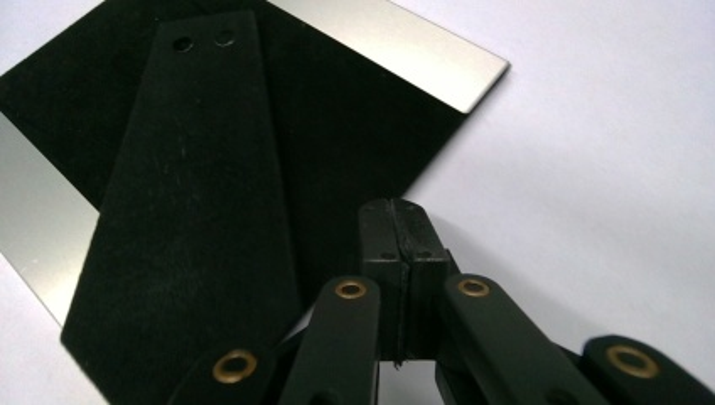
the spot at pixel x=167, y=265 distance from viewpoint: 98 millimetres
estimated 3D distance, the spot at pixel x=76, y=66 to the spot at pixel x=115, y=284: 108 millimetres
the spot at pixel x=204, y=91 observed depth: 130 millimetres
